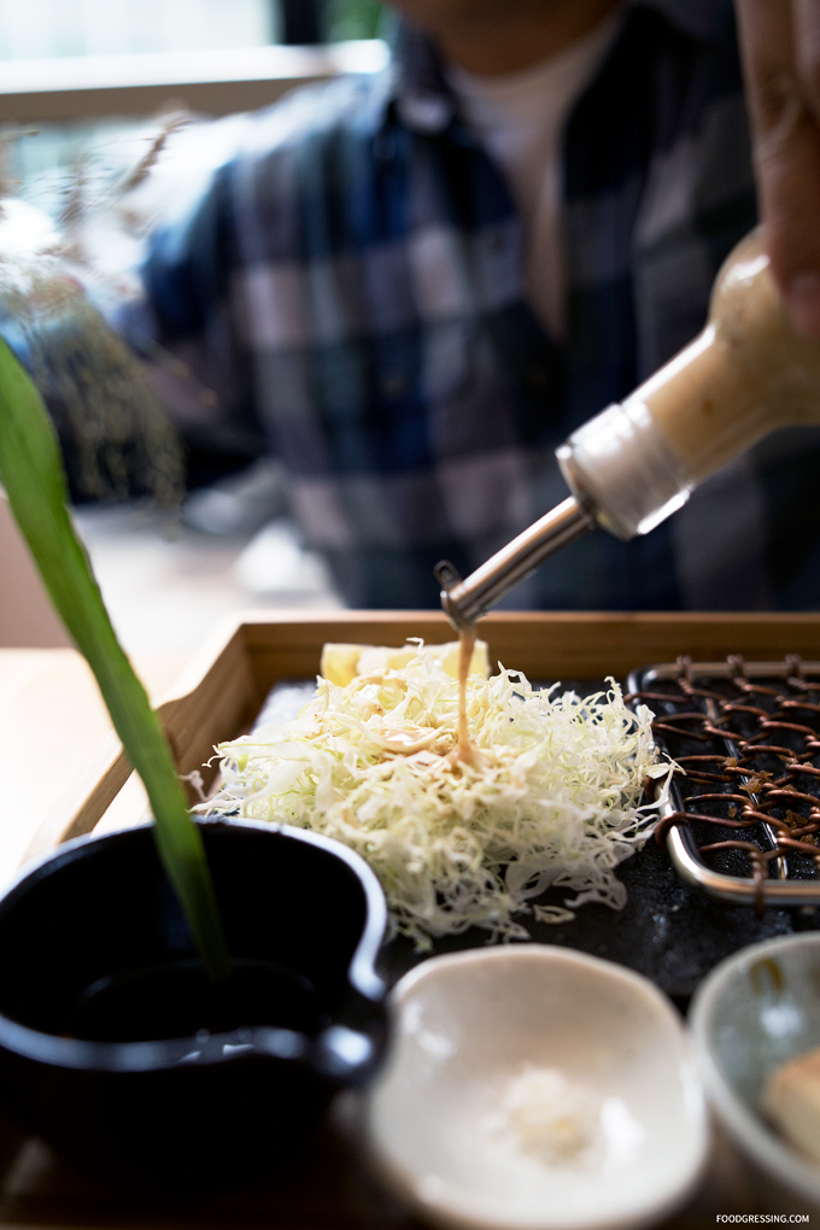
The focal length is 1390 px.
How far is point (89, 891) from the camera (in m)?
0.36
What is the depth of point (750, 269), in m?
0.37
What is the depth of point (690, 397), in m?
0.37
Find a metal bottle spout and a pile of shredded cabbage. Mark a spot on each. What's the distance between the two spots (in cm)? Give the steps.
Metal bottle spout: at (509, 563), depth ≈ 38.6 cm
Pile of shredded cabbage: at (458, 804), depth ≈ 39.5 cm
Difference across the image ≈ 6.9 cm
Depth difference = 39.5 - 38.6 = 0.9 cm
Total distance = sqrt(difference across the image^2 + depth difference^2) = sqrt(6.9^2 + 0.9^2) = 7.0 cm
